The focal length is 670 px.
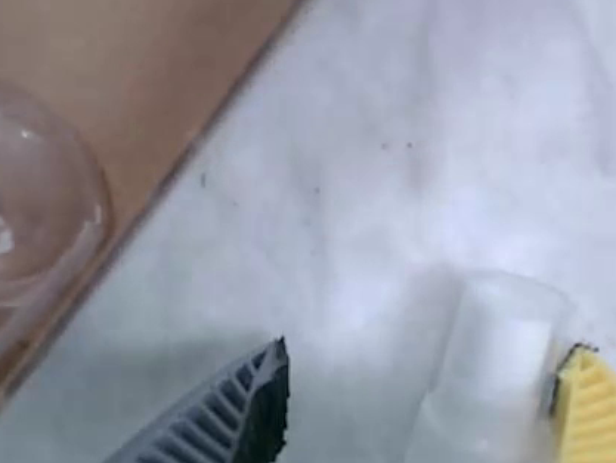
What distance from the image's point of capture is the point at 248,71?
11.4 cm

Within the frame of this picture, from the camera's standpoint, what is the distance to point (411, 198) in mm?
119

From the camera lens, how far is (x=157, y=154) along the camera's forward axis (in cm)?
11.9

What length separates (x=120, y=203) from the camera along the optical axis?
12.2cm

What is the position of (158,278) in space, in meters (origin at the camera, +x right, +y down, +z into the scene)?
(-0.029, 0.009, 0.130)

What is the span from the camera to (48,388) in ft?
0.465

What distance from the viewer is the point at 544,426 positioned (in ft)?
0.416

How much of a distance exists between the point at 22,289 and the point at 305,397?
5.9 centimetres

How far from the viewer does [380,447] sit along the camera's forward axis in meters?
0.138

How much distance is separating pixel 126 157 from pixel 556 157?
7.5 centimetres

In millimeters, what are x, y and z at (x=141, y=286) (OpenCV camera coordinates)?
(-32, 11, 131)

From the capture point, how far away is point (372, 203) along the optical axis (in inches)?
4.76

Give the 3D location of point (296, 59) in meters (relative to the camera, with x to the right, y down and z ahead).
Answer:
(-0.002, -0.029, 0.113)

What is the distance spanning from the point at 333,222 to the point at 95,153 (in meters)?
0.044

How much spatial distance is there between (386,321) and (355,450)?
0.031 meters

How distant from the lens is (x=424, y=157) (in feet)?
0.383

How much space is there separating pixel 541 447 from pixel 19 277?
105mm

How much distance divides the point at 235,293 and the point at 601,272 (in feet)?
0.226
